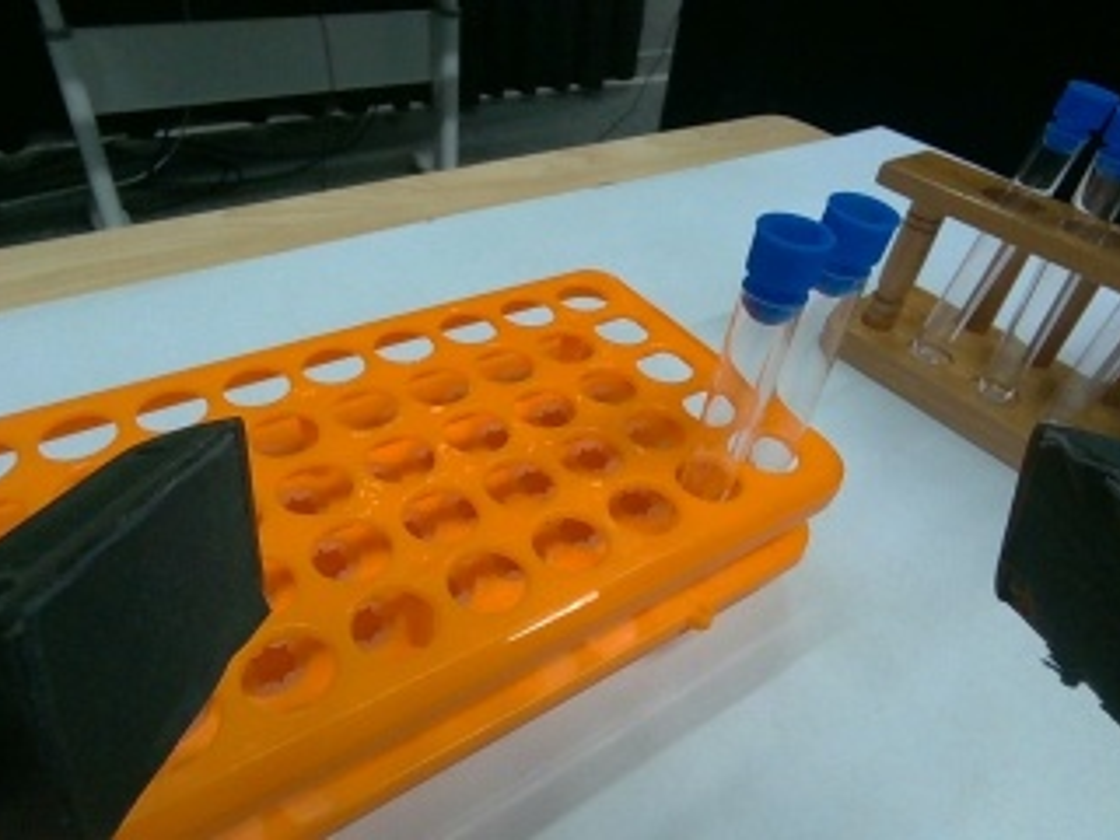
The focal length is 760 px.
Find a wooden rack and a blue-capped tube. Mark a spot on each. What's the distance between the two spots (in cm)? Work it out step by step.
Wooden rack: pixel (957, 190), depth ≈ 27.7 cm
Blue-capped tube: pixel (789, 250), depth ≈ 15.1 cm
Offset across the image ≈ 11.3 cm
Depth offset = 27.7 - 15.1 = 12.6 cm
Distance = √(offset across the image² + depth offset²) = √(11.3² + 12.6²) = 16.9 cm
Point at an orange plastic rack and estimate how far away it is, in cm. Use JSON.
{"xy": [498, 551], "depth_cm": 17.5}
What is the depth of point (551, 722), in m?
0.20
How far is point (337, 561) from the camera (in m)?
0.17
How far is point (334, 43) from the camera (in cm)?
156.1
